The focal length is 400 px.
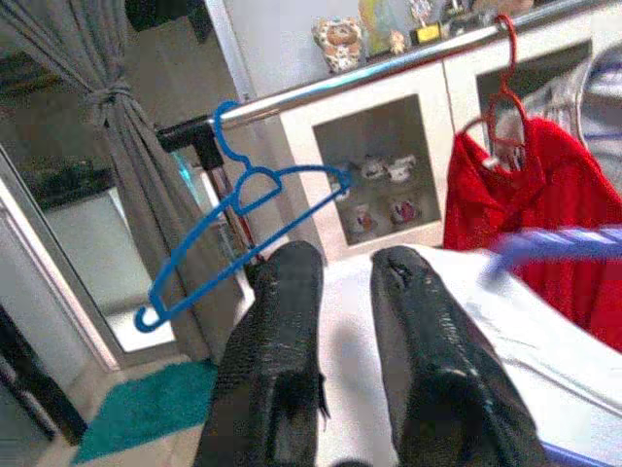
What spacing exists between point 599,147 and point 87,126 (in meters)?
1.23

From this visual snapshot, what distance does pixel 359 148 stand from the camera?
877 mm

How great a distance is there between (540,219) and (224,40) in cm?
105.1

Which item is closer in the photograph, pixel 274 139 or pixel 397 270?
pixel 397 270

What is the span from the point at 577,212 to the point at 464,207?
0.18 m

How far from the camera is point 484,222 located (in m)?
0.51

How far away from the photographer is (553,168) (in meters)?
0.39

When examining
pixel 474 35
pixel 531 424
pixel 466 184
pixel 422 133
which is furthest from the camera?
pixel 422 133

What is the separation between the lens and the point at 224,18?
113.4 centimetres

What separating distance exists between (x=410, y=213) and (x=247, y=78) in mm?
651

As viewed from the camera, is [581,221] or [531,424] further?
[581,221]

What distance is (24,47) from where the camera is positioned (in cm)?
104.5

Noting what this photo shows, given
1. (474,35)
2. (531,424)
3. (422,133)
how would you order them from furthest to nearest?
(422,133) → (474,35) → (531,424)

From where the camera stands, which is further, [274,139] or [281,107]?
[274,139]

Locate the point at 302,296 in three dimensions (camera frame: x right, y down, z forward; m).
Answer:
(-0.002, 0.011, 0.073)

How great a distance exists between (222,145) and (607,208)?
377 millimetres

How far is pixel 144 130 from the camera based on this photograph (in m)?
1.11

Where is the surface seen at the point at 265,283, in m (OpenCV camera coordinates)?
(-0.009, 0.009, 0.076)

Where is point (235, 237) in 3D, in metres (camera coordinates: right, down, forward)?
(-0.100, 0.005, 0.504)

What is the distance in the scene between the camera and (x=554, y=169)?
38.8cm

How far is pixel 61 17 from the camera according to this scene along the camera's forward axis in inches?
40.11

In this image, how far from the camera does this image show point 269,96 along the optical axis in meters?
0.40

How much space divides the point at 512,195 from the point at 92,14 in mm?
1135
